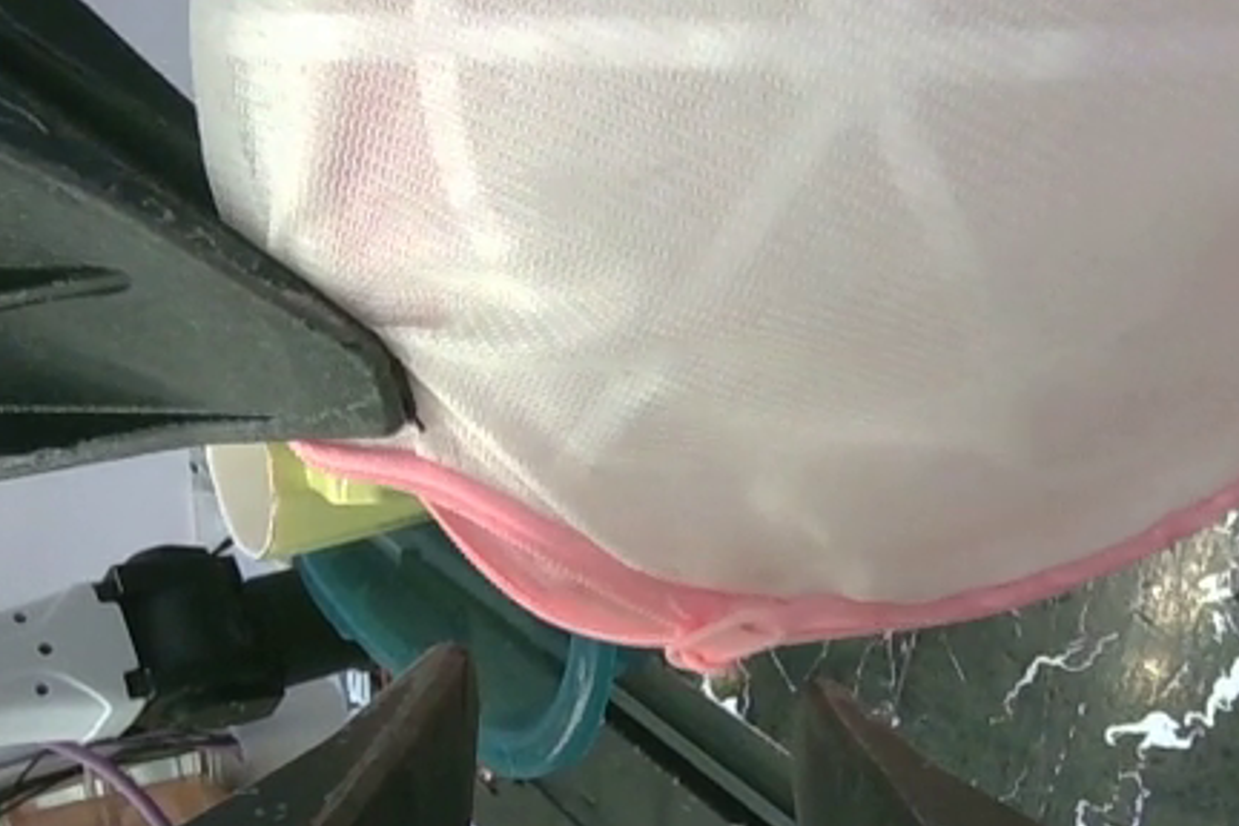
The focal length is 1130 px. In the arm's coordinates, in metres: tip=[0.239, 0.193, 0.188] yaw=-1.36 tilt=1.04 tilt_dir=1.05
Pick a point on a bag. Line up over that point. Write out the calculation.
Bag: pixel (861, 236)
Where the gripper would land: (704, 664)
Gap right in the picture ~ 0.030 m
Gap up in the picture ~ 0.058 m
Picture right, in the arm's axes = (cos(yaw), sin(yaw)) = (cos(-1.36), sin(-1.36)) = (0.209, -0.978)
Picture up, in the arm's axes = (-sin(yaw), cos(yaw)) = (0.978, 0.209)
Move = gap right * picture right + gap up * picture up = 0.030 * (0.209, -0.978) + 0.058 * (0.978, 0.209) = (0.063, -0.017) m
New position = tip + move = (0.239, 0.193) + (0.063, -0.017) = (0.302, 0.176) m
Distance to move = sqrt(0.063**2 + (-0.017)**2) = 0.065 m
Lined up before moving (within 0.02 m)? 0.065 >= 0.02, so no
